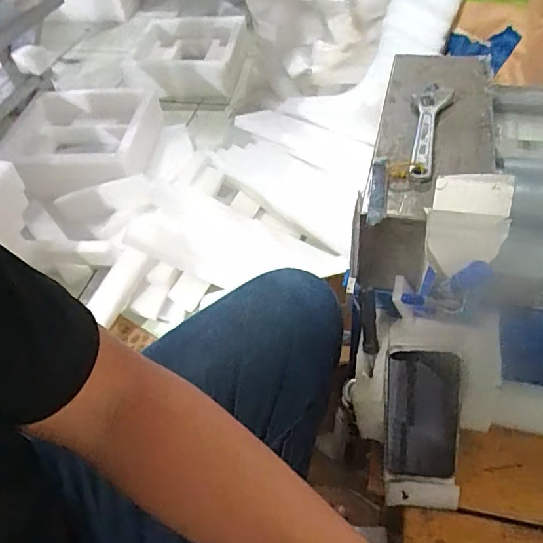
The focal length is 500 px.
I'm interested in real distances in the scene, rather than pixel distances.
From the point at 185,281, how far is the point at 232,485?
87.3 centimetres

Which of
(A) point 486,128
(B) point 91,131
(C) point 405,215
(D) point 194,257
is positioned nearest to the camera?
(C) point 405,215

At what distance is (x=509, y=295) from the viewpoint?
533 millimetres

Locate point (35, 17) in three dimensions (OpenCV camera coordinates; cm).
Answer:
(-77.1, -83.1, 163.5)

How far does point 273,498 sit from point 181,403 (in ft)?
0.294

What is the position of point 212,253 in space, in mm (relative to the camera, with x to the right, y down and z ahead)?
(-141, -44, 1198)

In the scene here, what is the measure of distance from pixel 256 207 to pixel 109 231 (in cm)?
40.1

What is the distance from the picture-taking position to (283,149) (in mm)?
1405

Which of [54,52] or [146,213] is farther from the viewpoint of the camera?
[54,52]

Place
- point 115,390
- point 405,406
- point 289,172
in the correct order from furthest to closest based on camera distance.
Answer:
point 289,172, point 405,406, point 115,390

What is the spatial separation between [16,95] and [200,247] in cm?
109.9

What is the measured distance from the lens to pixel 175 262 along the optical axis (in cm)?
116.8

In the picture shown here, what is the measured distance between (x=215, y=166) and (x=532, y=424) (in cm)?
96.4

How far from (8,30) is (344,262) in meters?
1.391

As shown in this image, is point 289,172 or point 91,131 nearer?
point 289,172

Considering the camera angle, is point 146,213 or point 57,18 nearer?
point 146,213

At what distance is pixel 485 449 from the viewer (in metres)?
0.619

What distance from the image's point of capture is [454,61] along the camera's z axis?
664 mm

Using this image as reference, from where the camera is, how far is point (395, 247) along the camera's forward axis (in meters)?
0.523

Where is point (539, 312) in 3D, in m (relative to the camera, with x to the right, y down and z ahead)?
(0.288, 0.044, 0.540)

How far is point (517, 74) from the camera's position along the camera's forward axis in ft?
3.413

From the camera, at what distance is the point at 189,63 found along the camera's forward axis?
188.3cm

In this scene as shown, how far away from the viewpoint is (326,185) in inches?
50.96
